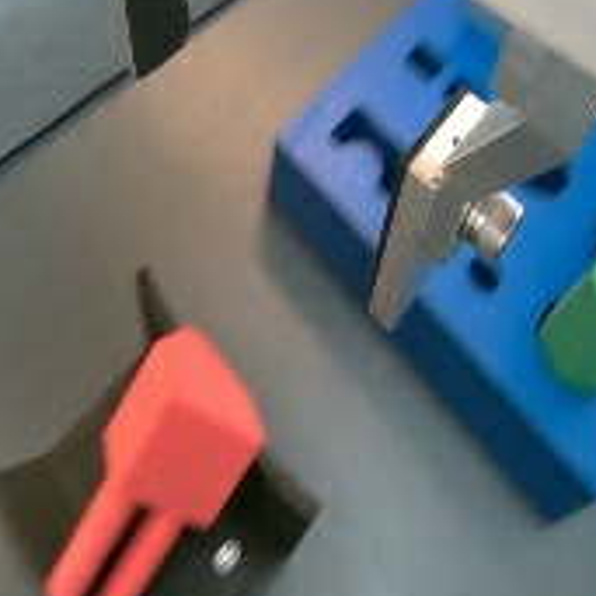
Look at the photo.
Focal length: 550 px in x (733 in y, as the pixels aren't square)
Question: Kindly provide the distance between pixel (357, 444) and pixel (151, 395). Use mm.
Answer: 151 mm

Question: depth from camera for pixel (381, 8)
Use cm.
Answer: 47.1 cm

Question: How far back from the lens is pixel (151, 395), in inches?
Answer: 8.4 in

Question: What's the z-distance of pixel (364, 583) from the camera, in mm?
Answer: 300 mm

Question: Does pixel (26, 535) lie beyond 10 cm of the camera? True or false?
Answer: true

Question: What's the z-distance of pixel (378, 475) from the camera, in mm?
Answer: 323 mm

